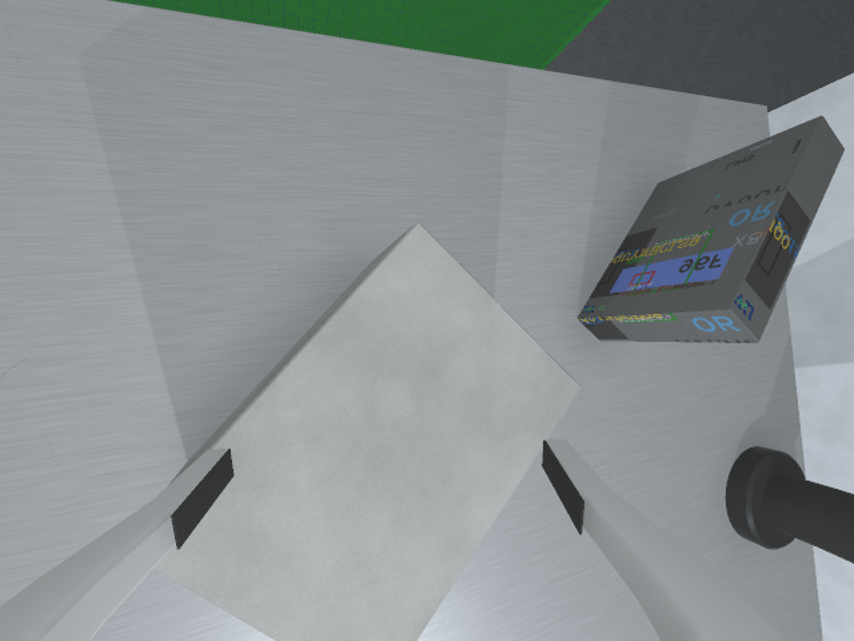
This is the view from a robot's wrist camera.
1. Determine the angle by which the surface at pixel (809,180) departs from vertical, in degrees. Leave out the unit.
90
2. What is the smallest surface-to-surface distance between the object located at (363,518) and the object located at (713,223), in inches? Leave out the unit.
3.5
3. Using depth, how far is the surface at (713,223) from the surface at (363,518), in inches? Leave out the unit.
10.9
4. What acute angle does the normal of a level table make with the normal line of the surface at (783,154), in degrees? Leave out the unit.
90
